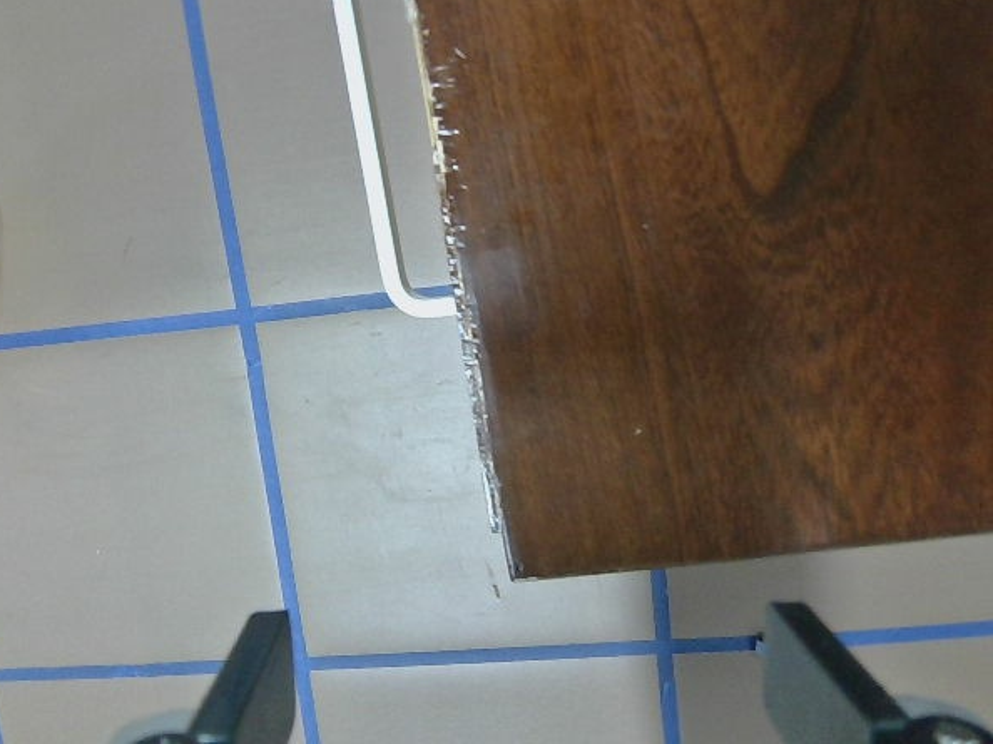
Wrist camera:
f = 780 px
The thin white handle near (363, 142) lies roughly 35.6 centimeters from the fingertips.
